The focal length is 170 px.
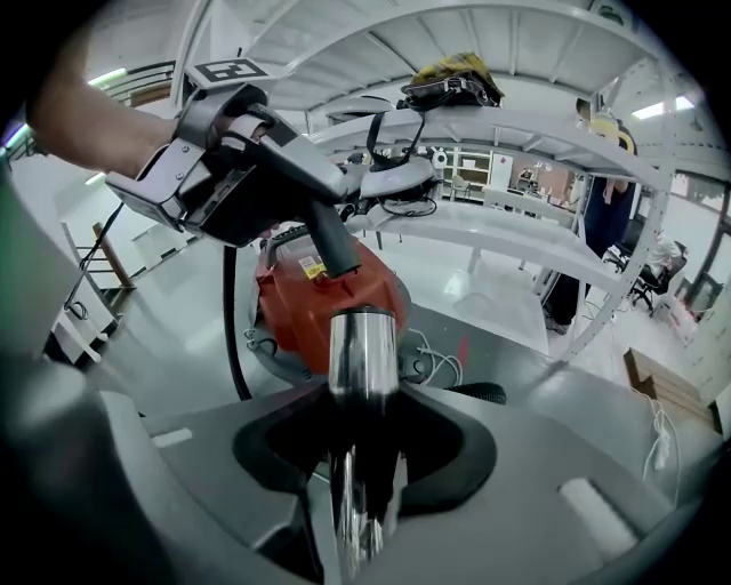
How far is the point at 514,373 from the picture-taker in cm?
45.6

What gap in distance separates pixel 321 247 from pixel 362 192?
2.240ft

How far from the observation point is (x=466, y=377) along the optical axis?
484 millimetres

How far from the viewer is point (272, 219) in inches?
5.84

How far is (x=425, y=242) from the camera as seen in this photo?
168.3cm

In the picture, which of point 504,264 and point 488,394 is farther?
point 504,264

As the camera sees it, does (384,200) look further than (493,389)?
Yes

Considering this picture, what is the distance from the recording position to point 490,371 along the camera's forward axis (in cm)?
48.1

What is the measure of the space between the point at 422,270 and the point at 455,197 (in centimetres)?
440.8

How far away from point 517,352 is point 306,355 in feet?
2.402

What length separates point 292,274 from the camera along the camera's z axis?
0.763 ft

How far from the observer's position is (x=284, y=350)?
0.228m

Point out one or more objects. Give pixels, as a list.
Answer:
- chrome wand (363, 344)

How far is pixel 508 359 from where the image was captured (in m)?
0.499

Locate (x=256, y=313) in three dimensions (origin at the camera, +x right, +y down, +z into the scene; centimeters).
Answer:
(-18.6, 3.1, 26.6)

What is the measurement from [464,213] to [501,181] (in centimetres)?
470.5

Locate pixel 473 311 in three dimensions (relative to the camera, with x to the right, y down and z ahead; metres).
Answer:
(0.579, 0.084, 0.837)

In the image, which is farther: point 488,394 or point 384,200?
point 384,200
